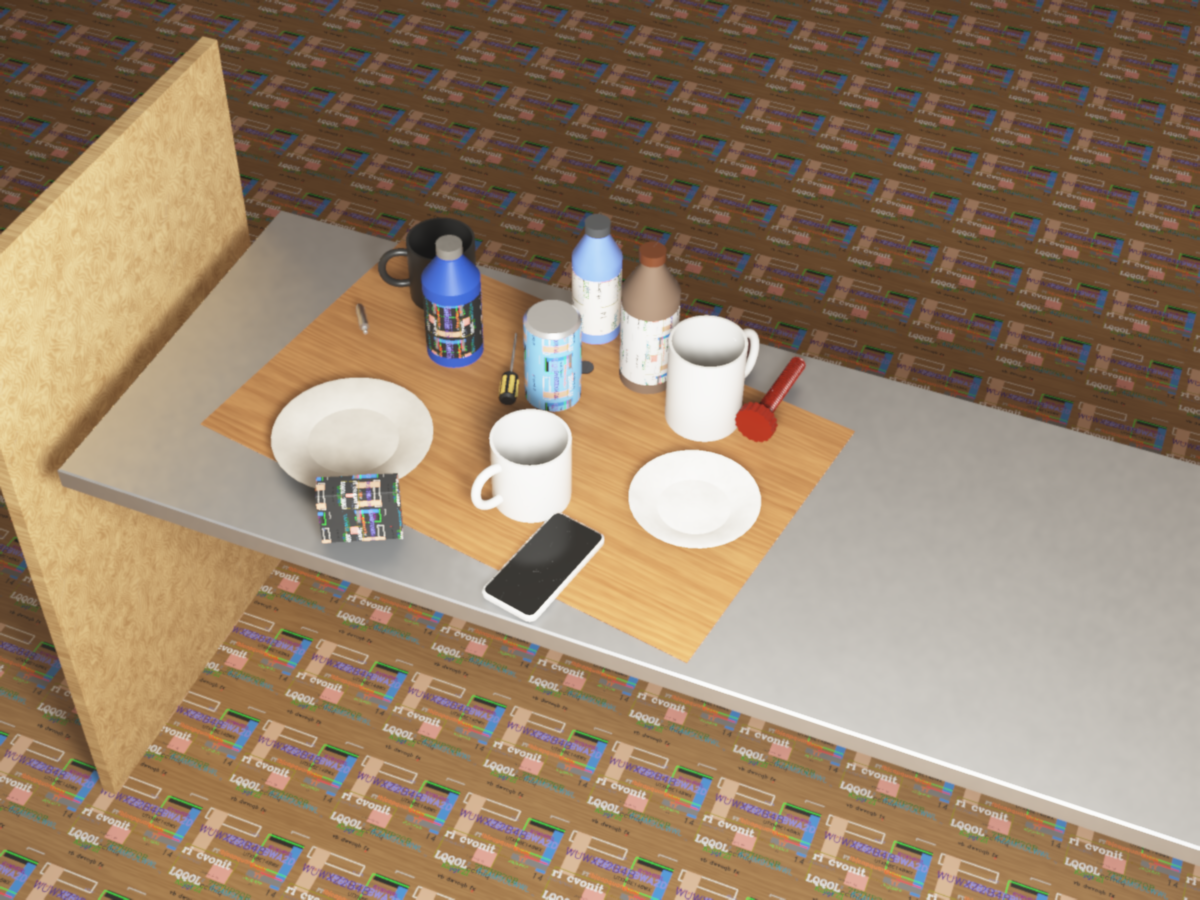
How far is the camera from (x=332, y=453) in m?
1.992

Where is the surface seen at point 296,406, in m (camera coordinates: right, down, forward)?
(-0.350, -0.050, 2.029)

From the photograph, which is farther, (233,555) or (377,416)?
(233,555)

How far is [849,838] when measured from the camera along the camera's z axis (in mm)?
2442

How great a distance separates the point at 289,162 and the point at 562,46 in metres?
0.684

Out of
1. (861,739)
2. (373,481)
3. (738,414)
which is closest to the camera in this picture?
(861,739)

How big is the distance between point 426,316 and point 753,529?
465 millimetres

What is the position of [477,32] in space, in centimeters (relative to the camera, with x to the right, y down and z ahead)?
(-26.7, -90.9, 383.0)

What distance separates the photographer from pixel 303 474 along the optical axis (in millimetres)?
1956

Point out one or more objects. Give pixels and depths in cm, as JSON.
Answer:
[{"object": "bolt", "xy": [762, 413], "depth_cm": 198.7}, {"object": "screwdriver", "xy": [509, 382], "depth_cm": 205.2}]

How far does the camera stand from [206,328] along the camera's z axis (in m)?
2.142

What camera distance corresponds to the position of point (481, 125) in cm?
359.3

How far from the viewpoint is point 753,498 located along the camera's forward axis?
6.353 feet

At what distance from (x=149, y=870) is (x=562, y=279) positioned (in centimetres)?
135.6

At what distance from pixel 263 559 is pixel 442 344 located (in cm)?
78.3

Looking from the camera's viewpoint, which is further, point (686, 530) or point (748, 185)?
point (748, 185)

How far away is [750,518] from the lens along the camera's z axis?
1915mm

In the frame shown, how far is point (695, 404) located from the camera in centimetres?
197.9
